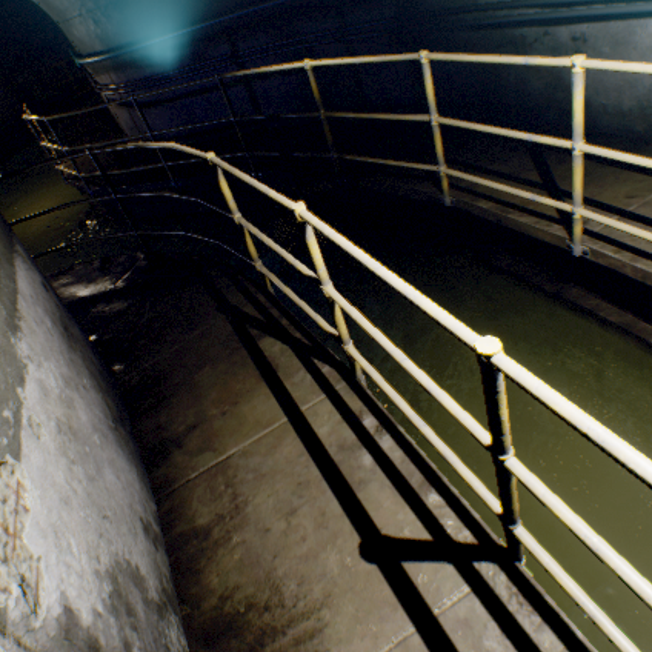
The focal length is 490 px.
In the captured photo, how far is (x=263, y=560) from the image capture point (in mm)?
2493

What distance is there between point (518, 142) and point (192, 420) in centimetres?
388

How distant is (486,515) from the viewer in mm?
3413

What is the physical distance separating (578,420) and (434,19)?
193 inches

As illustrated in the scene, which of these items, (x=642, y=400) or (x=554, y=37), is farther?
(x=554, y=37)

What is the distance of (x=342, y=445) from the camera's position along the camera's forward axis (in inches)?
112

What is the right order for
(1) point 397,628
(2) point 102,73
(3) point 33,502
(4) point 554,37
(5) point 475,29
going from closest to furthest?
(3) point 33,502 → (1) point 397,628 → (4) point 554,37 → (5) point 475,29 → (2) point 102,73

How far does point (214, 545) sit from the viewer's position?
2609mm

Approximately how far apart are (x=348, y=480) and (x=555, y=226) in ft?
7.83

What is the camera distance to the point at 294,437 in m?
2.96

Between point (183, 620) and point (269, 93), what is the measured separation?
631 centimetres

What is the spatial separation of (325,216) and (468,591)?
4.65m

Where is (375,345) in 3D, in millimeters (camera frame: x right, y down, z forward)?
(437, 151, 4711)

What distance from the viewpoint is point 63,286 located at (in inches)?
203

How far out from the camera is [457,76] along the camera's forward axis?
16.6ft

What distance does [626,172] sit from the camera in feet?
12.9

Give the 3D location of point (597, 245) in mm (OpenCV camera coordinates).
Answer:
(1780, -561, 3446)

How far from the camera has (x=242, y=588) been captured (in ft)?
7.96

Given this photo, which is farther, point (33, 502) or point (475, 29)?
point (475, 29)

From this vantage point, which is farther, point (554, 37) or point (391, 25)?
point (391, 25)

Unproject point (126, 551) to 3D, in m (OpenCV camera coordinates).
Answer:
(-0.85, 0.93, 2.11)

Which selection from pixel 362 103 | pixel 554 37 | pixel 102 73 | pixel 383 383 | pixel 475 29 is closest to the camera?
pixel 383 383

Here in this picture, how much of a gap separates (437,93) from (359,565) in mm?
4867
